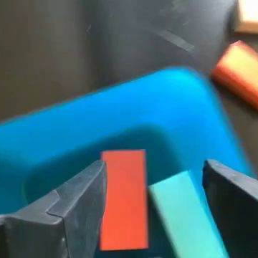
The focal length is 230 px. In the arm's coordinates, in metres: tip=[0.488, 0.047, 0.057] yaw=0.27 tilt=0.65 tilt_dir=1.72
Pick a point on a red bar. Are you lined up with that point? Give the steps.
Red bar: pixel (123, 197)
Going straight down, the gripper lands at: (148, 175)
Offset right in the image ≈ -0.015 m
Offset up in the image ≈ -0.013 m
Image right, in the arm's axes = (cos(yaw), sin(yaw)) = (cos(0.27), sin(0.27)) = (0.964, 0.267)
Image up, in the arm's axes = (-sin(yaw), cos(yaw)) = (-0.267, 0.964)
Move = offset right · image right + offset up · image up = -0.015 · (0.964, 0.267) + (-0.013) · (-0.267, 0.964) = (-0.011, -0.017) m
Goal = tip + move = (0.488, 0.047) + (-0.011, -0.017) = (0.477, 0.030) m
Length of the move = √((-0.011)² + (-0.017)²) = 0.02025 m
Lined up (within 0.02 m)? 0.02025 ≥ 0.02, so no
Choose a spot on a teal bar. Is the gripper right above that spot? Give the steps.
Teal bar: pixel (183, 216)
Going straight down, the gripper lands at: (148, 175)
Offset right in the image ≈ 0.022 m
Offset up in the image ≈ -0.024 m
Image right, in the arm's axes = (cos(yaw), sin(yaw)) = (cos(0.27), sin(0.27)) = (0.964, 0.267)
Image up, in the arm's axes = (-sin(yaw), cos(yaw)) = (-0.267, 0.964)
Move = offset right · image right + offset up · image up = 0.022 · (0.964, 0.267) + (-0.024) · (-0.267, 0.964) = (0.028, -0.017) m
Goal = tip + move = (0.488, 0.047) + (0.028, -0.017) = (0.516, 0.030) m
Length of the move = √(0.028² + (-0.017)²) = 0.033 m
Lined up (within 0.02 m)? 0.033 ≥ 0.02, so no
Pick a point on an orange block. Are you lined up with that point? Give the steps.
Orange block: pixel (253, 76)
Going straight down, the gripper lands at: (148, 175)
Offset right in the image ≈ 0.083 m
Offset up in the image ≈ 0.076 m
Image right, in the arm's axes = (cos(yaw), sin(yaw)) = (cos(0.27), sin(0.27)) = (0.964, 0.267)
Image up, in the arm's axes = (-sin(yaw), cos(yaw)) = (-0.267, 0.964)
Move = offset right · image right + offset up · image up = 0.083 · (0.964, 0.267) + 0.076 · (-0.267, 0.964) = (0.060, 0.095) m
Goal = tip + move = (0.488, 0.047) + (0.060, 0.095) = (0.548, 0.142) m
Length of the move = √(0.060² + 0.095²) = 0.112 m
Lined up (within 0.02 m)? 0.112 ≥ 0.02, so no
